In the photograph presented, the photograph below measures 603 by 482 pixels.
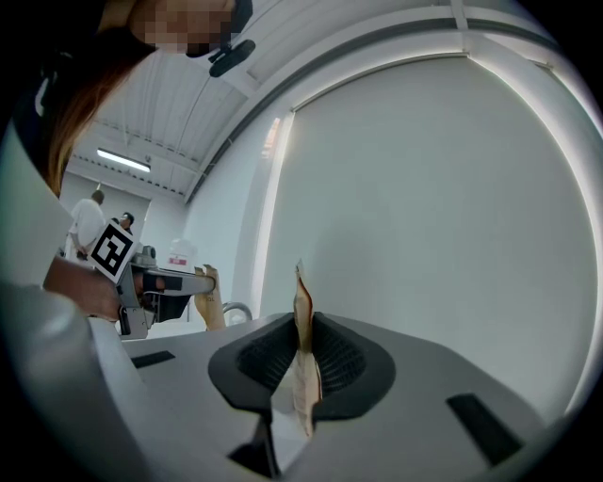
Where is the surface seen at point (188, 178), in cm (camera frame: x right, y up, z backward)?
(-285.0, 157.0, -281.2)

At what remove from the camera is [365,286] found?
17.83 inches

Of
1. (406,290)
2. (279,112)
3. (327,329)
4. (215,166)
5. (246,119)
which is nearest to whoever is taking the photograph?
(327,329)

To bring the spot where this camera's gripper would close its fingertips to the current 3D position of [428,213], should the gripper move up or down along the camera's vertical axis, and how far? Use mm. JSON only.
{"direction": "up", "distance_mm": 145}

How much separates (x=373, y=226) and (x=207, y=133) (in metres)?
2.73

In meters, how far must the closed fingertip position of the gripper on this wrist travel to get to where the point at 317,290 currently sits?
0.48

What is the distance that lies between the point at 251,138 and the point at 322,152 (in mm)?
887

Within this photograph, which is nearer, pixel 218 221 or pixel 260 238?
pixel 260 238

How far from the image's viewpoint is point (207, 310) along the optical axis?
0.682ft

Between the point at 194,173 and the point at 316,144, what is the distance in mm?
3004

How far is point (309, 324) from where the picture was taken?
0.10 m

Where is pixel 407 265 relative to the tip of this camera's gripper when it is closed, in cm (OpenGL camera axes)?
(33.6, -2.2, -28.1)

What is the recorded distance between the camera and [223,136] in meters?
1.60

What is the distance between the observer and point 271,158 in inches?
35.99

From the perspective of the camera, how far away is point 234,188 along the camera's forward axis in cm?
100.1

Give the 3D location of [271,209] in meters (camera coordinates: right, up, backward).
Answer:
(-0.199, 0.202, -0.878)

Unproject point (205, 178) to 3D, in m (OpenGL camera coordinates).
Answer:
(-2.051, 1.327, -2.512)

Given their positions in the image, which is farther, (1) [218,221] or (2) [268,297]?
(1) [218,221]

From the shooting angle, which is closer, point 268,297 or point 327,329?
point 327,329

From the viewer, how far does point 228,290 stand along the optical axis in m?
0.68

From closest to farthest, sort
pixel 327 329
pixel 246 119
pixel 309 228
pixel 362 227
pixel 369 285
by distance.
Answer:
1. pixel 327 329
2. pixel 369 285
3. pixel 362 227
4. pixel 309 228
5. pixel 246 119

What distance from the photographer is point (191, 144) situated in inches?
73.23

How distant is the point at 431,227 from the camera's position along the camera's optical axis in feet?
1.18

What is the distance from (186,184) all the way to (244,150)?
3.29 meters

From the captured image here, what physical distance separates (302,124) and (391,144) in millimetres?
817

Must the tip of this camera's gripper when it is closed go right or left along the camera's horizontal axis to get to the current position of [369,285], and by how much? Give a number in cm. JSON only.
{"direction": "right", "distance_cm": 23.3}

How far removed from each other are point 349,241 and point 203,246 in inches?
52.20
